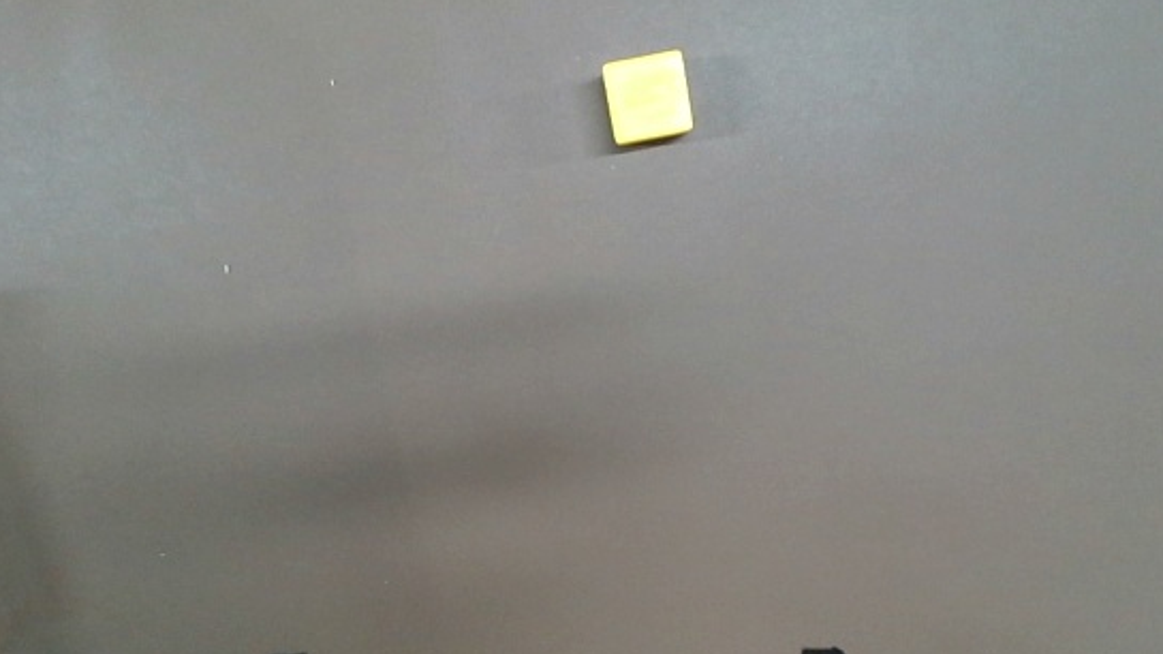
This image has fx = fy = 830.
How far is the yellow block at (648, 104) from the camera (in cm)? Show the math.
Actual size ≈ 5.2 cm
Edges: (640, 55), (655, 139)
Size in the image = √((655 - 640)² + (139 - 55)²) = 85 px
Distance from the camera = focal length × actual size / size in the image = 830 × 5.2 / 85 = 50.8 cm
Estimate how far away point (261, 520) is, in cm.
64.3
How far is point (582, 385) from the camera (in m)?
0.61
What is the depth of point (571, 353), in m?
0.60
